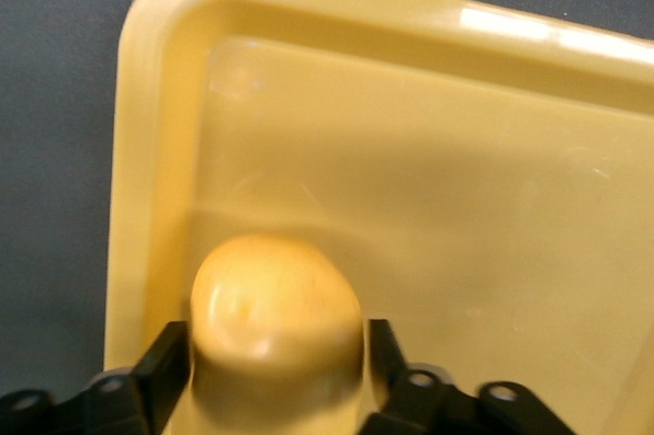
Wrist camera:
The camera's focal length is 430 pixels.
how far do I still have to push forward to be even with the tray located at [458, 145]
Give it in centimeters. 2.6
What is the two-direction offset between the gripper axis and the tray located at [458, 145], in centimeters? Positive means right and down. [7.6, -8.2]
